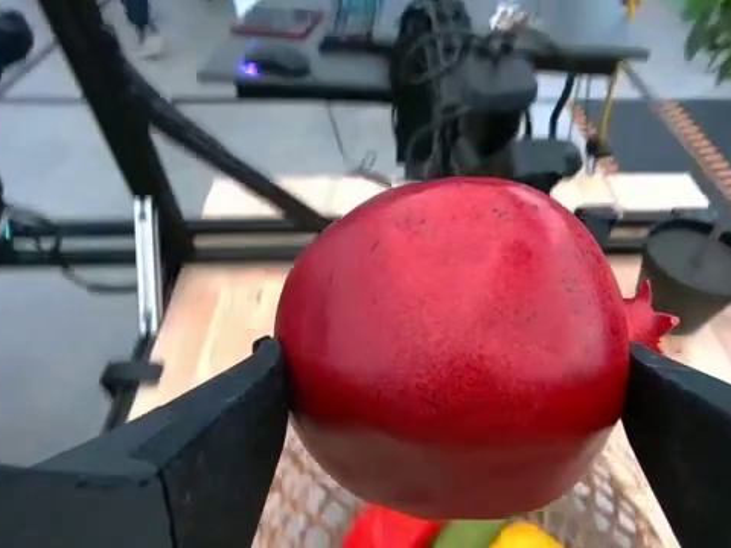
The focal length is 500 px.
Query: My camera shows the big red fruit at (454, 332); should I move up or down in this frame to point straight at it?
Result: up
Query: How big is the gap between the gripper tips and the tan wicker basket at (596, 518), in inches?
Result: 14.6
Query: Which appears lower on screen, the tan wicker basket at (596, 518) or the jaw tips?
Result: the tan wicker basket at (596, 518)
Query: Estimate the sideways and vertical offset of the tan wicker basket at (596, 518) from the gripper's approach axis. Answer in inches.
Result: right 5.5, then down 10.7
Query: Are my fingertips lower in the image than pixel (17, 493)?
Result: no
